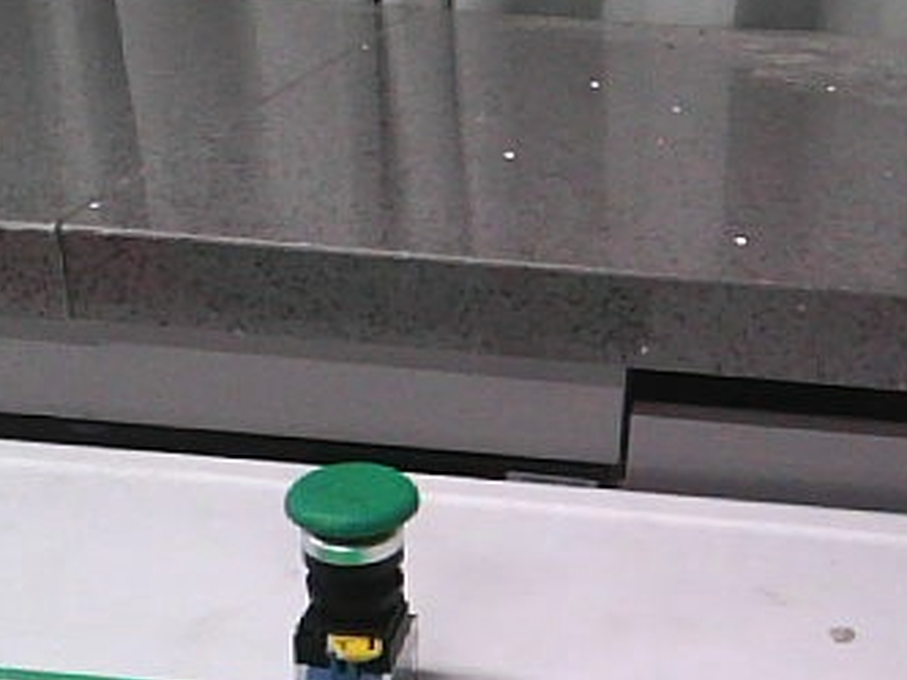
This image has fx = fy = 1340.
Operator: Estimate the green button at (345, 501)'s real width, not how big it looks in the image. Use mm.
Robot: Around 36 mm, I'd say.
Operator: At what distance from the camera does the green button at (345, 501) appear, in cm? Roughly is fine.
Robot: I'd estimate 38 cm.
